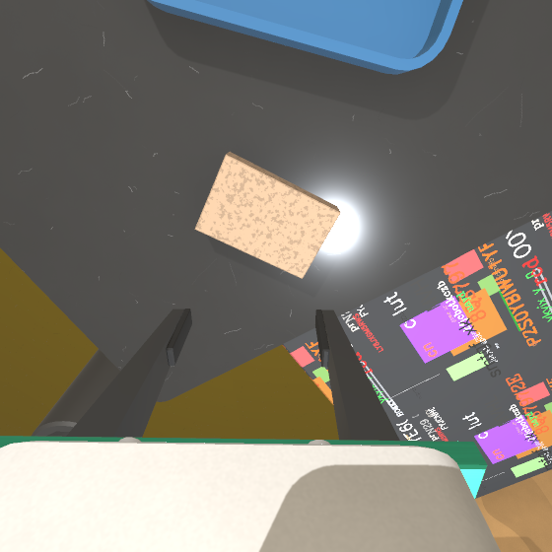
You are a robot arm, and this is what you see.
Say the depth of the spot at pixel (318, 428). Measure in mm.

The image puts the spot at pixel (318, 428) at a depth of 1481 millimeters.

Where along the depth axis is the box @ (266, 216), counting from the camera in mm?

Relative to the camera, the box @ (266, 216) sits at a depth of 259 millimeters.

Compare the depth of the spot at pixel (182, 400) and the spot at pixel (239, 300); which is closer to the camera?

Checking the spot at pixel (182, 400) against the spot at pixel (239, 300), the one with less depth is the spot at pixel (239, 300).

